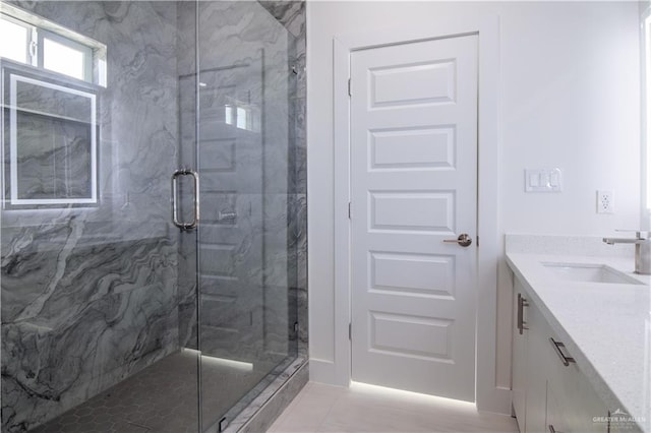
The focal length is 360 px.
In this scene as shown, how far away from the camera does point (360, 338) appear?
2.26 m

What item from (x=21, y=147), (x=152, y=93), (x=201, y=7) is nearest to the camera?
(x=21, y=147)

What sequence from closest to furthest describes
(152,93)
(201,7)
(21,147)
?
(21,147), (201,7), (152,93)

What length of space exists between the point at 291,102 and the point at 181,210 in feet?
3.25

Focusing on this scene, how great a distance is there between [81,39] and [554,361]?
2.62 metres

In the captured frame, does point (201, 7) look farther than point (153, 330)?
No

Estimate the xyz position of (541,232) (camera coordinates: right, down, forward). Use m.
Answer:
(1.14, 0.08, 1.92)

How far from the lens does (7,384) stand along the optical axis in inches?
65.6

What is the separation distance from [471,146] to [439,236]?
0.53 m

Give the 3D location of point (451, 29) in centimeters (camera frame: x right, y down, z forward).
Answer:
(70, -104, 202)

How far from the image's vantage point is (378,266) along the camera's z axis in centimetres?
221

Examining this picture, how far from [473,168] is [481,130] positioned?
0.21 meters

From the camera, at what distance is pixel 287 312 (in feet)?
7.76

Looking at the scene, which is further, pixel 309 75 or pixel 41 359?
pixel 309 75

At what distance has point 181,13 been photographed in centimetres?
250

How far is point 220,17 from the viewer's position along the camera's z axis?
2.04 meters

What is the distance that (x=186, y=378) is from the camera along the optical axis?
207 cm

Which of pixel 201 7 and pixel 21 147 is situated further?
pixel 201 7

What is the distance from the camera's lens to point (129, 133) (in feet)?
7.45

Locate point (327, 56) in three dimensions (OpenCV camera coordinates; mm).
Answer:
(10, -1002, 2275)

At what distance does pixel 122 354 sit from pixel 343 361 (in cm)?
135

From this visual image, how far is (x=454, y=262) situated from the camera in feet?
6.79

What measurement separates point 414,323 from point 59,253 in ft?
6.46
